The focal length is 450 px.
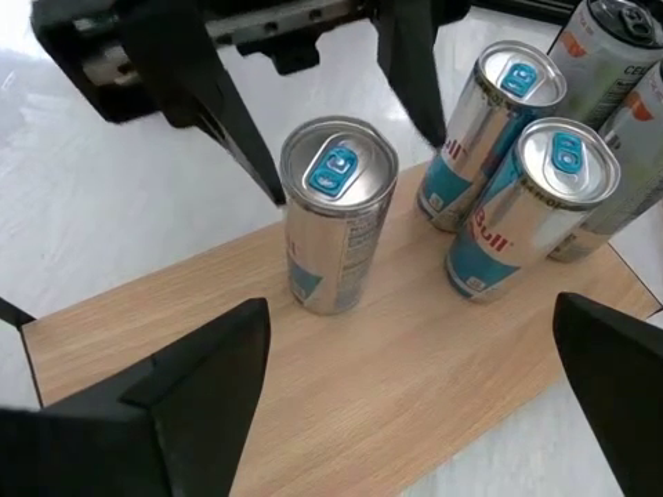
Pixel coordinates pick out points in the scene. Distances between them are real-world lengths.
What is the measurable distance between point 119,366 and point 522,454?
275 millimetres

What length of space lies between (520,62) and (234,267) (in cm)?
21.6

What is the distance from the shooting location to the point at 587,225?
0.291 m

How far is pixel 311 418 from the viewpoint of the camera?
0.270 m

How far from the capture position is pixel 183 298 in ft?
0.979

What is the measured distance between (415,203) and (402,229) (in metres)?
0.027

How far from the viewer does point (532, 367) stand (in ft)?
0.957

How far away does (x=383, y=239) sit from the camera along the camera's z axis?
0.330 m

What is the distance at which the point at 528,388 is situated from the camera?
285 mm

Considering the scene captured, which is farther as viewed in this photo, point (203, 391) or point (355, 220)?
point (355, 220)

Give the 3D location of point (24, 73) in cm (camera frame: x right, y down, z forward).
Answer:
(-28.2, -16.1, 43.6)

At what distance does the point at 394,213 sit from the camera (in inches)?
13.43

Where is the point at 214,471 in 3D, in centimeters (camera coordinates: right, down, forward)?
(-1.9, 3.8, 7.7)

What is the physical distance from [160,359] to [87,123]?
409 millimetres

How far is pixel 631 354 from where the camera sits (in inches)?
3.06

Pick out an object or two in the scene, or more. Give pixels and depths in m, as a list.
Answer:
- shelf [384, 359]: 0.289 m

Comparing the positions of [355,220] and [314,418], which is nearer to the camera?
[355,220]

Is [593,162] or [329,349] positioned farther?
[329,349]
